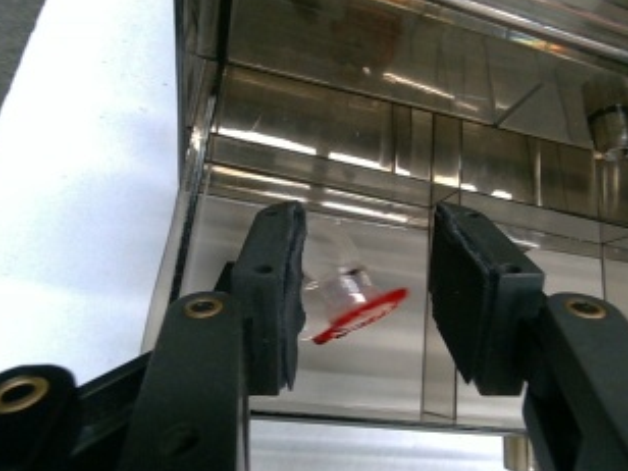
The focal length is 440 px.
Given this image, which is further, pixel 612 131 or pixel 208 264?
pixel 208 264

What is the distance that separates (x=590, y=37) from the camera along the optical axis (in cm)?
8.9

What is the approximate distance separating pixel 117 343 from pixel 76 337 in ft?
0.040

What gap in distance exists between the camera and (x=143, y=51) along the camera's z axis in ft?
0.599

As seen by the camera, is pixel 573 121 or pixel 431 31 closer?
pixel 431 31

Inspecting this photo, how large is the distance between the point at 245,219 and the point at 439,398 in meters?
0.099

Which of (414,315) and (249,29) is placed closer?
(249,29)

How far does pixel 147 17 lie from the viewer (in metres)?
0.188

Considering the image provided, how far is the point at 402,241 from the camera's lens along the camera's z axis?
0.179 meters

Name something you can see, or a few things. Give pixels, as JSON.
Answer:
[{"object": "small clear red-capped vial", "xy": [349, 300]}]

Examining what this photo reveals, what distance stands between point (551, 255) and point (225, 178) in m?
0.144

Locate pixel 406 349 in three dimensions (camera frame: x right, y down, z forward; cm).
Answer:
(3.5, 4.3, 16.5)

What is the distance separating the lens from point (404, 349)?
0.165m

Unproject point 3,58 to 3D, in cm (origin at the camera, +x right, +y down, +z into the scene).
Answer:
(-62.6, -35.8, 92.1)

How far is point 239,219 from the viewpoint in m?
0.167

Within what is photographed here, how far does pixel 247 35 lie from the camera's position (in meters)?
0.098

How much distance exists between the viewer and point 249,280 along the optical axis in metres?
0.076

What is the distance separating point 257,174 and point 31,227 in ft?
0.255
